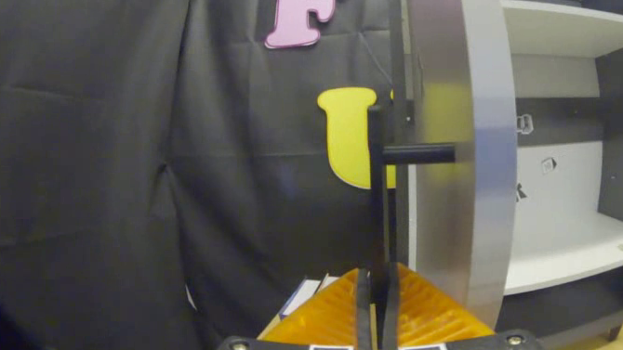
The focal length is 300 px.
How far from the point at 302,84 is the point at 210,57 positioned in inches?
10.34

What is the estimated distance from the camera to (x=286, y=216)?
0.68 m

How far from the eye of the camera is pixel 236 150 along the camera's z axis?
0.68 metres

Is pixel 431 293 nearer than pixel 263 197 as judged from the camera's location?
Yes

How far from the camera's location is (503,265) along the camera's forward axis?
79mm

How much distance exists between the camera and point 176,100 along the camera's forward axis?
69.9 cm

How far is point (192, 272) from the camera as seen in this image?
0.78m

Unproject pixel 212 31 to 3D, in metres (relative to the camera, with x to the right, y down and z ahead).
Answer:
(-0.272, -0.394, 0.646)

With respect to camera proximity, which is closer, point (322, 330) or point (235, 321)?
point (322, 330)

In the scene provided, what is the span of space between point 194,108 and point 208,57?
14.7 centimetres

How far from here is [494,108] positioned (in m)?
0.07

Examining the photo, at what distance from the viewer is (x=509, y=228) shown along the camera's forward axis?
7.7cm

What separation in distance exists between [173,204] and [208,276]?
0.24 m

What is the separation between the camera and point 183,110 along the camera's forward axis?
2.287 ft

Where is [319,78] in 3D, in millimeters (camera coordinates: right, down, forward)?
(12, -233, 605)

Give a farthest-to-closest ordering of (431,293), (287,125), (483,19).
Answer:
1. (287,125)
2. (431,293)
3. (483,19)

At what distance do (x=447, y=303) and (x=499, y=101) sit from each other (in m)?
0.08
